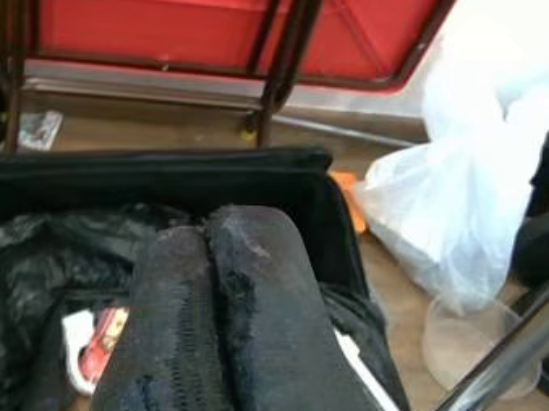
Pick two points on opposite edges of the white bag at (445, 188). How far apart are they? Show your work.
Physical span ≈ 33.2 cm
Edge pixels: (413, 279), (485, 79)
Span in the image = sqrt((485 - 413)^2 + (279 - 79)^2) = 213 px
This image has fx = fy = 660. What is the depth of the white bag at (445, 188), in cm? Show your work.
Depth = focal length * physical span / span in the image = 660 * 33.2 / 213 = 102.9 cm
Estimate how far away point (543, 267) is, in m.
1.027
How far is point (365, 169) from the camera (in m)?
1.167
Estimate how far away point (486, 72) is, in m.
1.046
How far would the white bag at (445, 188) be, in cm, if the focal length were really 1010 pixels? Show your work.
Depth = focal length * physical span / span in the image = 1010 * 33.2 / 213 = 157.4 cm
